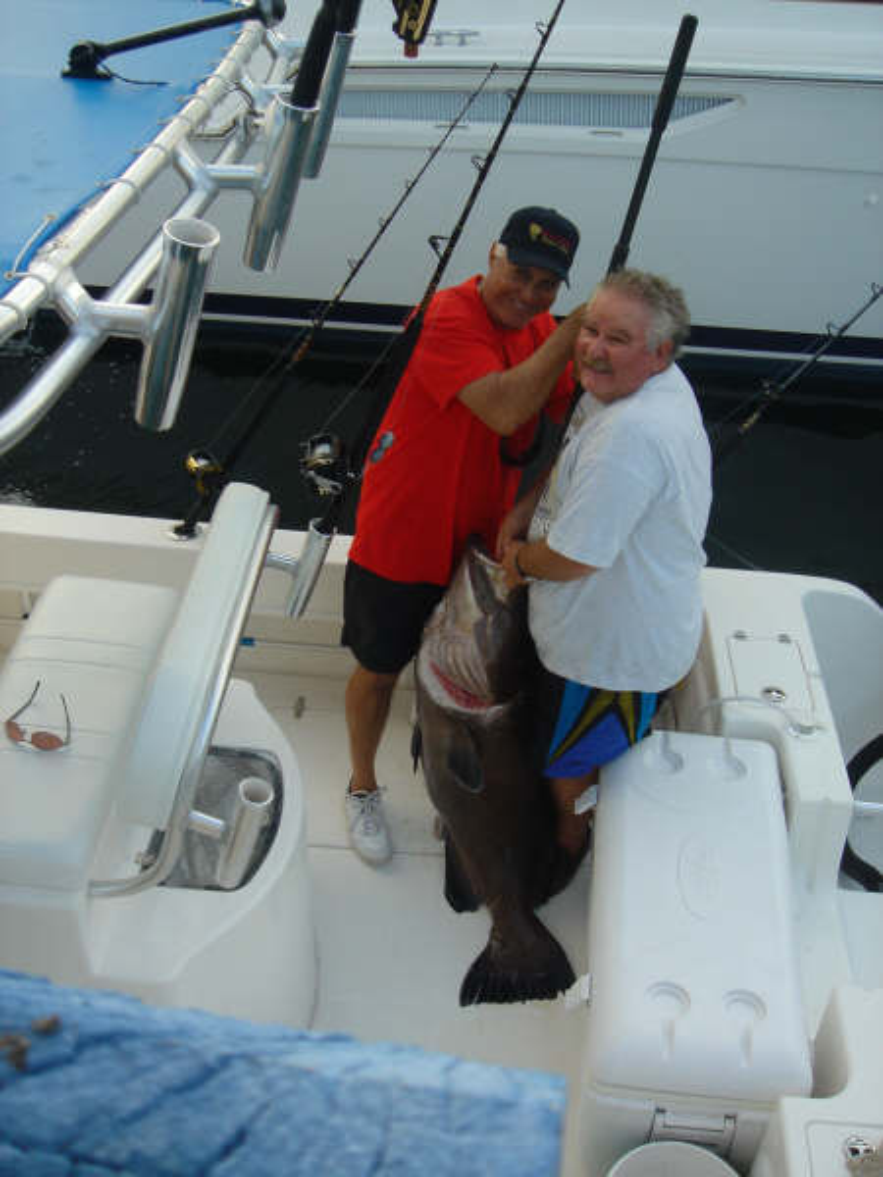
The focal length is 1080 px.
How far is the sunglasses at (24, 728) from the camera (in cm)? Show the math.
Edge pixels: (38, 680), (38, 752)
Real size ≈ 11.4 cm
Apparent size = 752 - 680 = 72 px
Depth = focal length * real size / apparent size = 1080 * 11.4 / 72 = 171.0 cm
